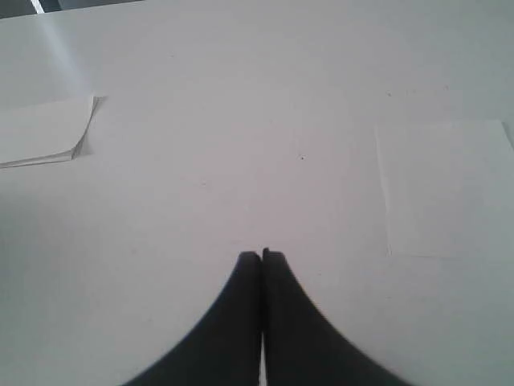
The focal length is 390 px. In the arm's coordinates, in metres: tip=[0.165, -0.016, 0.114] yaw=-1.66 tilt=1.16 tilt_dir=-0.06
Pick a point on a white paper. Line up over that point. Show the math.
White paper: pixel (446, 173)
Going straight down, the gripper lands: below the image
Offset right in the image ≈ 0.139 m
Offset up in the image ≈ 0.161 m
Image right, in the arm's axes = (cos(yaw), sin(yaw)) = (cos(-1.66), sin(-1.66)) = (-0.089, -0.996)
Image up, in the arm's axes = (-sin(yaw), cos(yaw)) = (0.996, -0.089)
Move = offset right × image right + offset up × image up = 0.139 × (-0.089, -0.996) + 0.161 × (0.996, -0.089) = (0.148, -0.153) m
Target = tip + move = (0.165, -0.016) + (0.148, -0.153) = (0.313, -0.169) m
Distance to move = √(0.148² + (-0.153)²) = 0.213 m
Lined up to begin with (within 0.02 m)? 0.213 ≥ 0.02, so no
